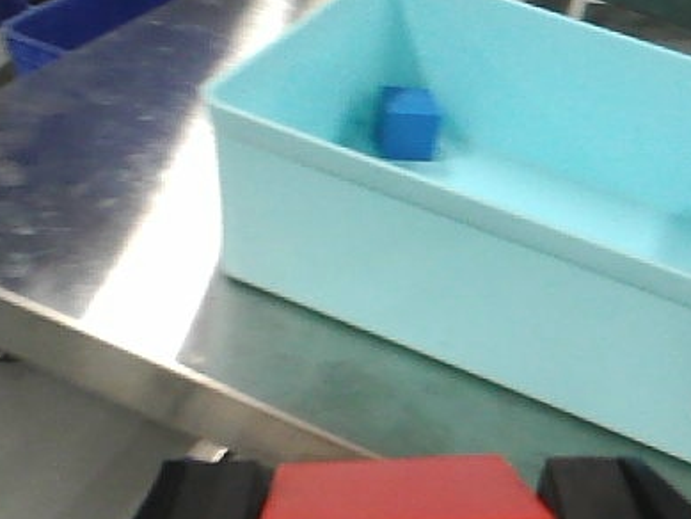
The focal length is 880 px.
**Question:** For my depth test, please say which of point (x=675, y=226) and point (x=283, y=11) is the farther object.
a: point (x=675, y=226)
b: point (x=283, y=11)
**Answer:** b: point (x=283, y=11)

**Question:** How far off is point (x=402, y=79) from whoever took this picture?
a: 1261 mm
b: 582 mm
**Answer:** b: 582 mm

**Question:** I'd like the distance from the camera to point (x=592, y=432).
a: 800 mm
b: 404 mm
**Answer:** b: 404 mm

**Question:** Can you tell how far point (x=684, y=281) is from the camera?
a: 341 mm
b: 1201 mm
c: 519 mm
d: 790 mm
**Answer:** a: 341 mm

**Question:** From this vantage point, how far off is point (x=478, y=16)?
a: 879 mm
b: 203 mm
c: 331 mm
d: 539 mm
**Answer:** d: 539 mm

